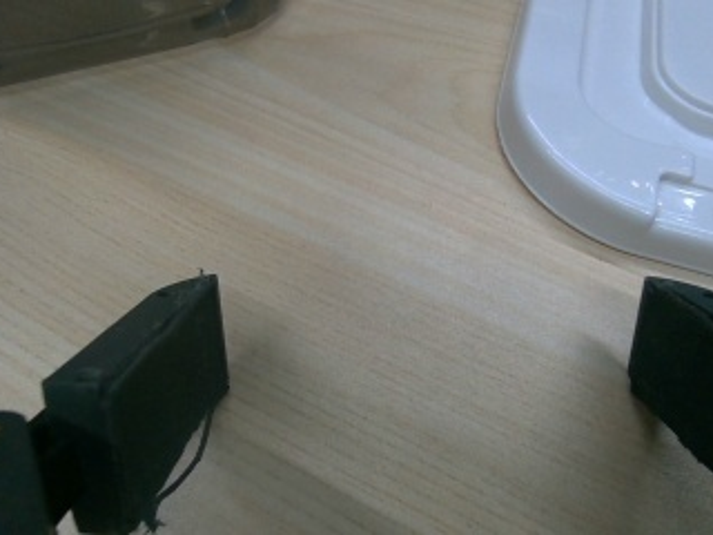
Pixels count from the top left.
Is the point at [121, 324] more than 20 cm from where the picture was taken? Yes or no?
No
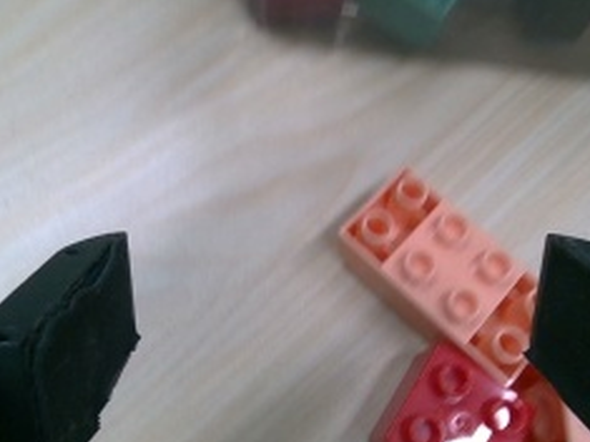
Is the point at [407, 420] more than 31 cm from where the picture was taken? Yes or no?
No
